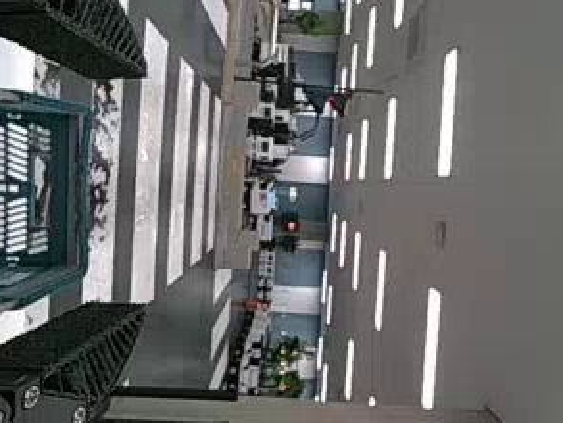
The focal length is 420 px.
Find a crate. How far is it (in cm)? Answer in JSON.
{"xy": [27, 245], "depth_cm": 49.4}
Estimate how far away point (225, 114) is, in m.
6.612
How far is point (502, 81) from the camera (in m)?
3.187
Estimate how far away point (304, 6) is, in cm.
1422.1
